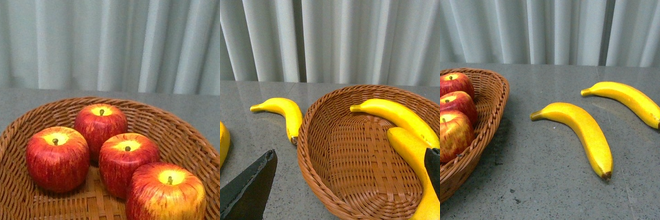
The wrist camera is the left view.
- How far does the hand need to go straight ahead to be even with the apple basket @ [6, 177]? Reply in plain English.
- Along the tool axis, the apple basket @ [6, 177] sits beyond the tool tip by 14.0 centimeters.
- What's the sideways correction so the jaws line up with the apple basket @ [6, 177]? Reply in plain English.
- The arm's lateral step to align the jaws with the apple basket @ [6, 177] is 7.9 centimeters to the left.
